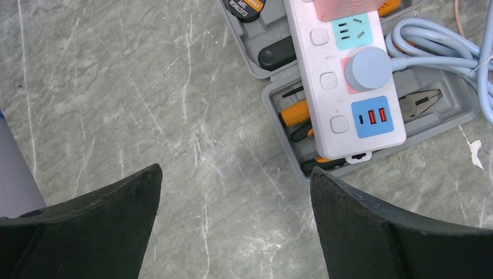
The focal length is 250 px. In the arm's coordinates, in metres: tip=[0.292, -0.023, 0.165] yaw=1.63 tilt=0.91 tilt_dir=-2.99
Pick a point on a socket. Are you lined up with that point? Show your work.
Socket: at (352, 27)
Going straight down, the gripper lands at: (256, 158)
Error right in the image ~ 0.094 m
Error up in the image ~ 0.125 m
Image right, in the arm's axes = (cos(yaw), sin(yaw)) = (cos(1.63), sin(1.63)) = (-0.059, 0.998)
Image up, in the arm's axes = (-sin(yaw), cos(yaw)) = (-0.998, -0.059)
Move = error right * image right + error up * image up = 0.094 * (-0.059, 0.998) + 0.125 * (-0.998, -0.059) = (-0.130, 0.086) m
New position = tip + move = (0.292, -0.023) + (-0.130, 0.086) = (0.162, 0.063) m
Length of the move = sqrt((-0.130)**2 + 0.086**2) = 0.156 m
Lined up (within 0.02 m)? 0.156 >= 0.02, so no
